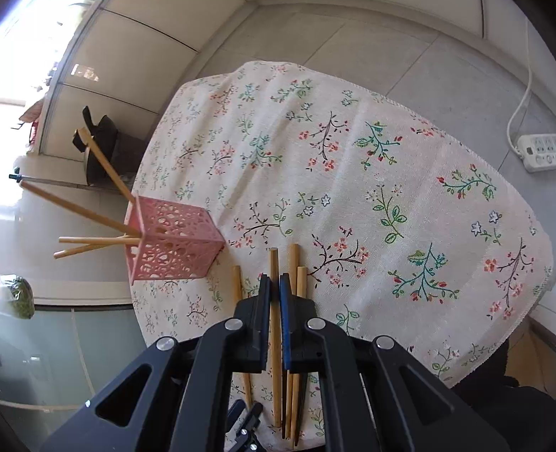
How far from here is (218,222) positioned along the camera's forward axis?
26.1 cm

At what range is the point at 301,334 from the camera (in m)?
0.073

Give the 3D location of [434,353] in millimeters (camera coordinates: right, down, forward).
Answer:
(119, 96, 113)

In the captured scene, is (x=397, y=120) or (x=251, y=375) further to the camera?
(x=251, y=375)

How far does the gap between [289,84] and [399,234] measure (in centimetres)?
19.7

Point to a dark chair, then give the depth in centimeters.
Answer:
(104,145), 65.9 centimeters

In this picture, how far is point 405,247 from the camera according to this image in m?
0.141

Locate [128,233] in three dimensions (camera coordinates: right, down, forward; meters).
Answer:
(-0.131, 0.006, 0.160)

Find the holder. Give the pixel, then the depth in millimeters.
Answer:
(171, 242), 199 millimeters

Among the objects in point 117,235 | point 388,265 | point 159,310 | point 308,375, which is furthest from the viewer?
point 117,235

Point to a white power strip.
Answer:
(542,152)

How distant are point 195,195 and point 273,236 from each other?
0.155 m

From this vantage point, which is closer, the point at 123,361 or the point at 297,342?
the point at 297,342

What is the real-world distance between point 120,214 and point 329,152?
99.6cm

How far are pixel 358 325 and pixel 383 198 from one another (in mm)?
102

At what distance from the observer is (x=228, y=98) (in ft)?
0.948

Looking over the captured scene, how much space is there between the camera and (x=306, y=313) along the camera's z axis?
8.8cm

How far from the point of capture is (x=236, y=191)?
0.245 metres

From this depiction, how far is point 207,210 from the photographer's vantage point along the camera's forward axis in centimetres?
27.9

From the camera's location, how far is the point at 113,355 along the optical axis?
1.155ft
